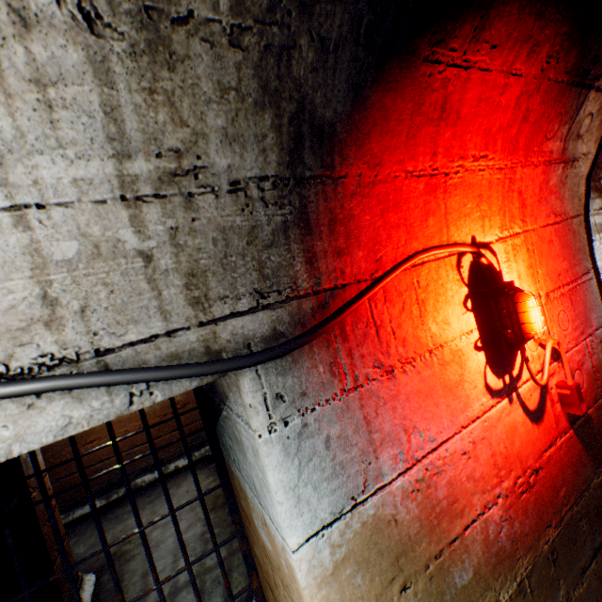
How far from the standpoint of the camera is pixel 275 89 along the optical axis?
2.35 ft

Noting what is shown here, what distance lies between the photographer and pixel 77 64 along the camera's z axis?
1.74 feet

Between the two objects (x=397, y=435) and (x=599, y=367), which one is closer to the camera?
(x=397, y=435)

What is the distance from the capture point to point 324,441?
90cm

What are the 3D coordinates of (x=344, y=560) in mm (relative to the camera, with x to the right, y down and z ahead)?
(130, 768, 892)

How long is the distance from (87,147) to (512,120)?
59.5 inches

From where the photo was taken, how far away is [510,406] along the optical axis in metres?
1.32

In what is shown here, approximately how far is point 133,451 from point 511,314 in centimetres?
565

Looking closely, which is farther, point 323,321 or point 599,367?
point 599,367

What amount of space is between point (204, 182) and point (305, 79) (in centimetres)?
36

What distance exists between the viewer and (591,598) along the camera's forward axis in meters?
1.44

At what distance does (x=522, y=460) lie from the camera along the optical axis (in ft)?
4.32

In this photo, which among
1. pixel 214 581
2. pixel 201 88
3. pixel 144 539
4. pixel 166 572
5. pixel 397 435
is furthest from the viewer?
pixel 166 572

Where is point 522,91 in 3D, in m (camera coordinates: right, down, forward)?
(0.87, -0.82, 1.18)

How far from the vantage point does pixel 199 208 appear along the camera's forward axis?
0.73 metres

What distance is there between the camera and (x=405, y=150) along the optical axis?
1013 mm

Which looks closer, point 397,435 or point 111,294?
point 111,294

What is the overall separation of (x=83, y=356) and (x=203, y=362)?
250 millimetres

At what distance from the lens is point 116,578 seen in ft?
4.72

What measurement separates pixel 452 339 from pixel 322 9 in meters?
1.11

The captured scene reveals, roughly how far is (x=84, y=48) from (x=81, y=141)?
152 mm

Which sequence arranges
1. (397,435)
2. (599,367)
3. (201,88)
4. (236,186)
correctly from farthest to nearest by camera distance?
1. (599,367)
2. (397,435)
3. (236,186)
4. (201,88)

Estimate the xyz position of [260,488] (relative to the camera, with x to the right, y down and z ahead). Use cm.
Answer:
(-14, 62, 100)
